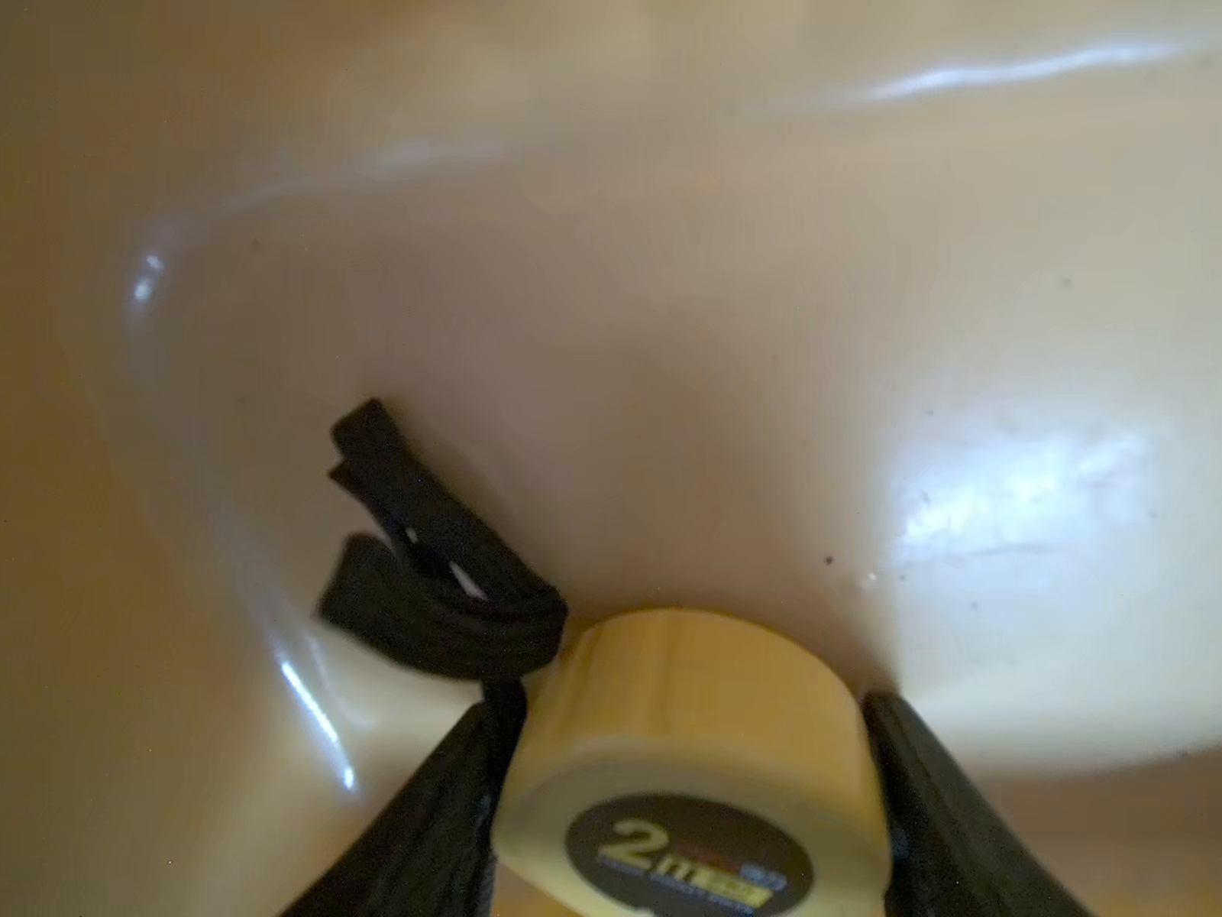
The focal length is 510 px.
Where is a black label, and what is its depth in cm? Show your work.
Position in the image: (679, 854)
Edge pixels: (569, 855), (807, 855)
Size in pixels = 807 - 569 = 238 px
True size ≈ 3.6 cm
Depth = focal length × true size / size in pixels = 510 × 3.6 / 238 = 7.7 cm
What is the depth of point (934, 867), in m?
0.070
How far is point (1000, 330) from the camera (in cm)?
6.7
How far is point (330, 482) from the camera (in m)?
0.083
